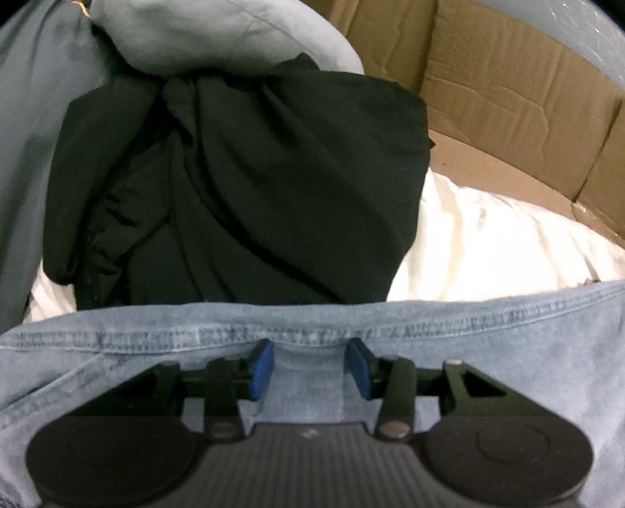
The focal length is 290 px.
Query: Measure the straight-line distance from the spot at (243, 55) to the spot at (548, 314). I need it in cm.
Result: 28.4
Query: Measure the straight-line distance from the spot at (456, 208) to the spot at (285, 129). I need it in cm.
Result: 14.1
Query: Measure the straight-line distance from the spot at (400, 276) to the spot at (344, 117). I need it in cm.
Result: 9.5
Query: Quick one: the spot at (400, 276) nearer the lens than the spot at (533, 154)? Answer yes or no.
Result: yes
Query: Which is farther away in this picture, the spot at (548, 314) or the spot at (344, 117)?
Result: spot at (548, 314)
Query: Which is the far one, the spot at (285, 129) or the spot at (456, 208)?
Result: spot at (456, 208)
Query: what is distance of the spot at (243, 55) to the camera
I need it in cm.
Result: 15.4
